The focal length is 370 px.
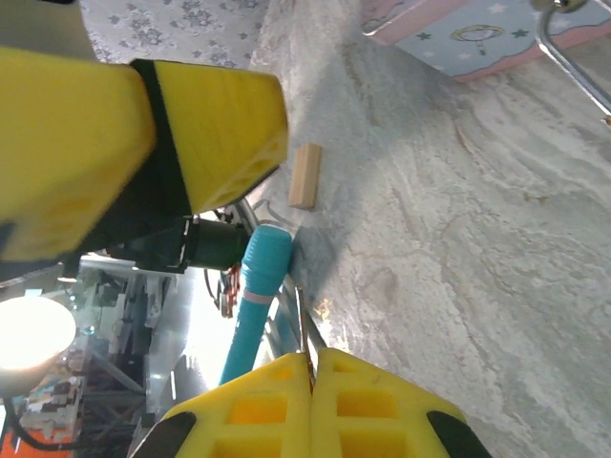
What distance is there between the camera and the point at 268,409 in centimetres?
7.3

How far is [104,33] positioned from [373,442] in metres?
0.68

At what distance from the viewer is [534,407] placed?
15.9cm

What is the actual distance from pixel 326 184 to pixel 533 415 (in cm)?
23.5

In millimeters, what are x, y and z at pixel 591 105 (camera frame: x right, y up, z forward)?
(125, 54, 162)

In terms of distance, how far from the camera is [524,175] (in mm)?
182

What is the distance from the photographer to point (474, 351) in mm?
188

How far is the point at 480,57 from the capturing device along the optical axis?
195mm

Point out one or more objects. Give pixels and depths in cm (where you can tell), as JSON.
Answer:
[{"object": "tan block", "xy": [305, 175], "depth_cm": 35.4}, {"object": "key", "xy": [303, 320]}]

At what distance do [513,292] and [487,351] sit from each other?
0.105ft

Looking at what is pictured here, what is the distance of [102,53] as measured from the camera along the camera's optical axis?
1.879 feet

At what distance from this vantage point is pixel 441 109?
237 millimetres

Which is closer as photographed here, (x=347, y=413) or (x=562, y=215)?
(x=347, y=413)

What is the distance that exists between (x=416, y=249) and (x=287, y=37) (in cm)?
38.5

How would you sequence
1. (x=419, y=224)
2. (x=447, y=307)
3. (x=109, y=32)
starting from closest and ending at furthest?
(x=447, y=307)
(x=419, y=224)
(x=109, y=32)

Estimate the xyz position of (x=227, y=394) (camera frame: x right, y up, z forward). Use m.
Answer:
(-0.015, -0.031, 0.070)

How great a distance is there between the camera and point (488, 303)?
18.6 centimetres

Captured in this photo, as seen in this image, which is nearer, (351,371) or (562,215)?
(351,371)
